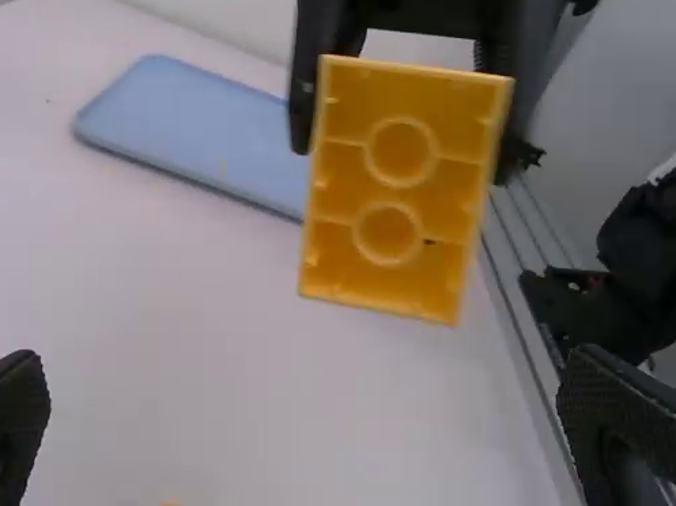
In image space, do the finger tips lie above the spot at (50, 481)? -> yes
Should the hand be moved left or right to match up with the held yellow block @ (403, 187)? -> right
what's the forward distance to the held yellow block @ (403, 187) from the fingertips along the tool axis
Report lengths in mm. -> approximately 16 mm
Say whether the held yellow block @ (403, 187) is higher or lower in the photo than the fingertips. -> higher
